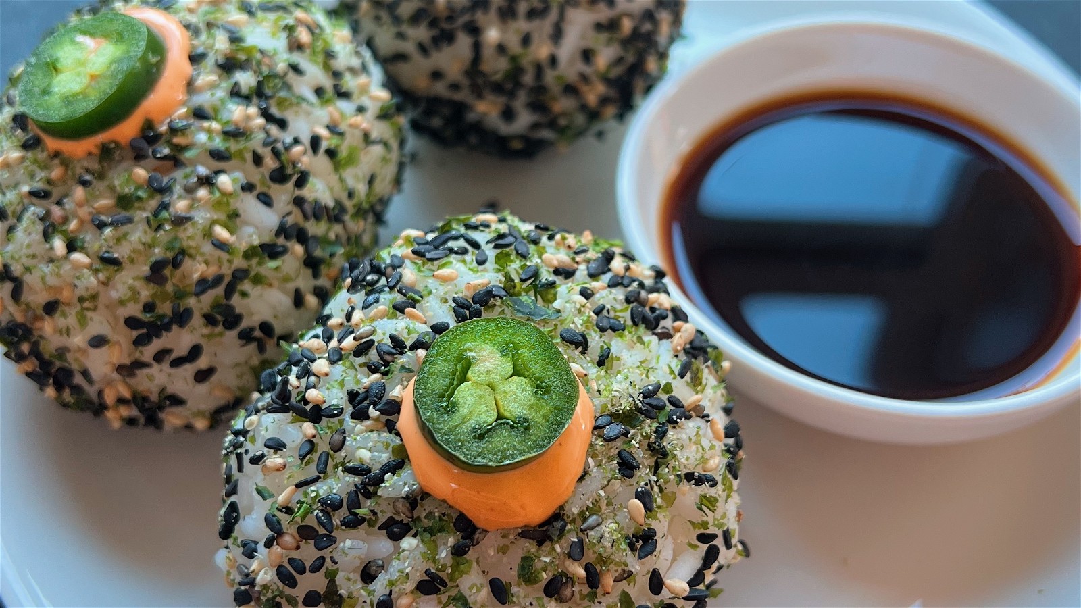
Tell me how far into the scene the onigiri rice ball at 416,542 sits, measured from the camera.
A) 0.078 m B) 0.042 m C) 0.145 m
C
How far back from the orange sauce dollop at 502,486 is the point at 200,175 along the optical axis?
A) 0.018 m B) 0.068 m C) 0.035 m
C
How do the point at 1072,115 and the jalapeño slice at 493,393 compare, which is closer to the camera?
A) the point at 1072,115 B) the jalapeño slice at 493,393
B
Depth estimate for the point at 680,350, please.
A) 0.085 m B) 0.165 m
B
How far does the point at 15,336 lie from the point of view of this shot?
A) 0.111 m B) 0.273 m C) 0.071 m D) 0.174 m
D
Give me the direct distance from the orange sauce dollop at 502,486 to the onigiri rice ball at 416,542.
0.016 m.
